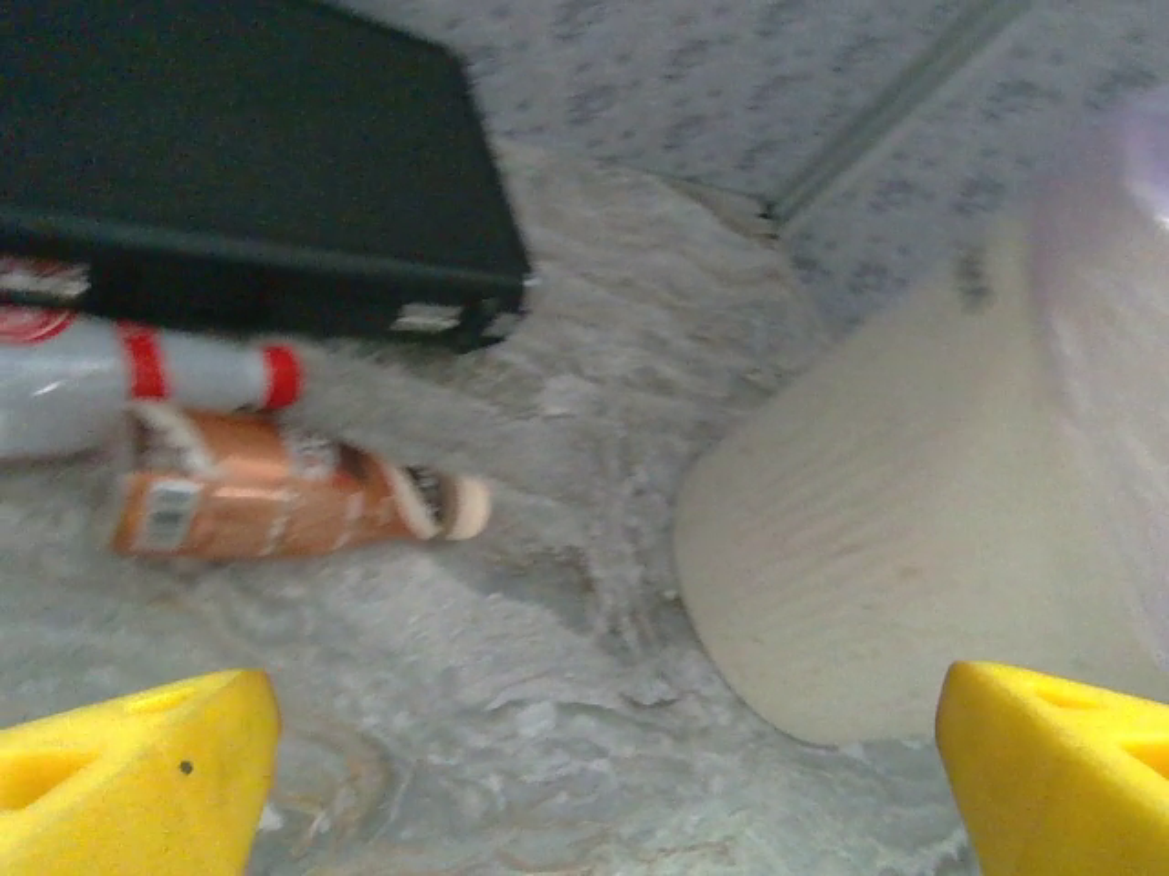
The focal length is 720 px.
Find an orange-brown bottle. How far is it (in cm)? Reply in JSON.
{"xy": [212, 484], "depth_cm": 25.9}
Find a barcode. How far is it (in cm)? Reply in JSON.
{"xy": [172, 500], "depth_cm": 25.0}
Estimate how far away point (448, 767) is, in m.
0.318
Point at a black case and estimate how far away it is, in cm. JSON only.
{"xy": [245, 165], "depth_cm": 33.0}
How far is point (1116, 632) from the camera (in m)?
0.271
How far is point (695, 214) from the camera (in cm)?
68.8
